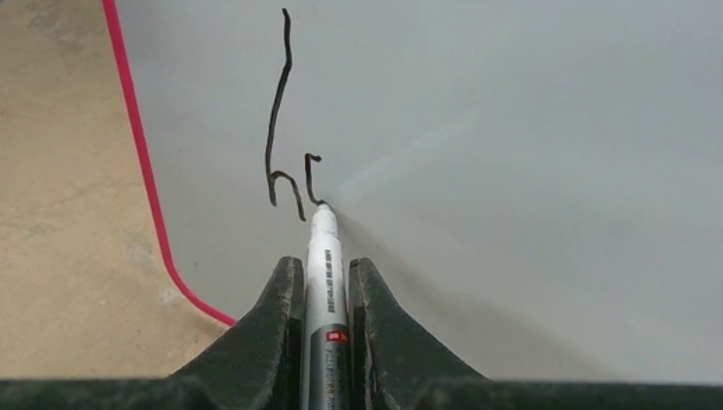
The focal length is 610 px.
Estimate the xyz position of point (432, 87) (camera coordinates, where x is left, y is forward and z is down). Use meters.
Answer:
(-0.019, 0.161, -0.031)

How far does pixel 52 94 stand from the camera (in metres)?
0.42

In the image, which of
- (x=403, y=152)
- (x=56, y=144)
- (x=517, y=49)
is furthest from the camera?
(x=56, y=144)

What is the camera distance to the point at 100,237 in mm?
342

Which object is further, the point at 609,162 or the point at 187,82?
the point at 187,82

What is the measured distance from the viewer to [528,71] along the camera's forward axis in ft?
0.48

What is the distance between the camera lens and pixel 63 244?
34.2cm

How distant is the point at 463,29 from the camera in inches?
5.81

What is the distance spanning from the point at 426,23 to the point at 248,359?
0.321ft

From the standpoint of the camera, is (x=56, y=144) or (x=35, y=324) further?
(x=56, y=144)

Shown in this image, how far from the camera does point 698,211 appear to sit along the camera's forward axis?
0.14m

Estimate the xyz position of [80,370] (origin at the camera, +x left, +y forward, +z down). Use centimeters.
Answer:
(14.1, 29.6, 8.3)

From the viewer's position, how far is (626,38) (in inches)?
5.12

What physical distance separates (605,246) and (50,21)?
46.8 cm

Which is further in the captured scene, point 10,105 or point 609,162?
point 10,105

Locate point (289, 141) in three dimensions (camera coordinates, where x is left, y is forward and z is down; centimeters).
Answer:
(2.4, 19.9, -2.1)

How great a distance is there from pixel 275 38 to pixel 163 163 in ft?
0.30

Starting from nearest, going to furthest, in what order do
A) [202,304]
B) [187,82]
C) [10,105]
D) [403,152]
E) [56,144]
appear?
[403,152]
[187,82]
[202,304]
[56,144]
[10,105]

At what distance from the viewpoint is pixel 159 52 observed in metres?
0.21

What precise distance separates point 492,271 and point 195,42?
0.392 ft

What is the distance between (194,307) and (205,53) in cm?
15.6

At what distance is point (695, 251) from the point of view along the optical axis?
0.15 metres

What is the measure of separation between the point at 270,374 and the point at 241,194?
0.491 feet
